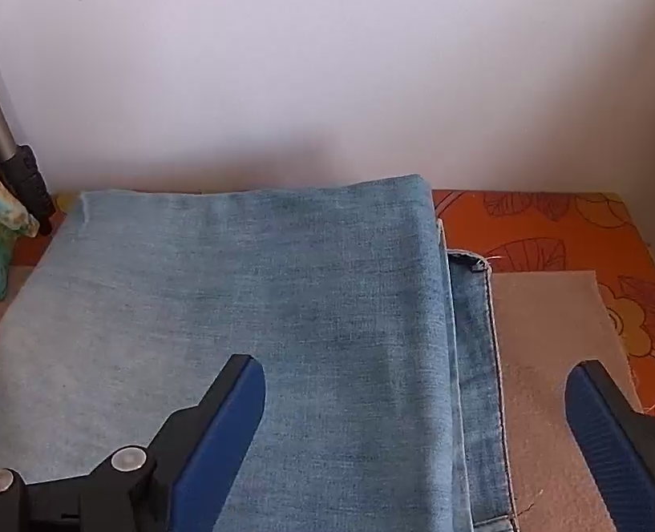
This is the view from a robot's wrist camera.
Prompt: Between point [87, 348] and point [114, 215], what's closest to the camera?
Response: point [87, 348]

Prompt: Between point [236, 330] and point [573, 286], what's closest to the camera?
Response: point [236, 330]

Prompt: Between point [260, 164] and point [296, 311], what's closest to the camera?
Response: point [296, 311]

Prompt: depth of point [636, 23]
Response: 24.4 cm

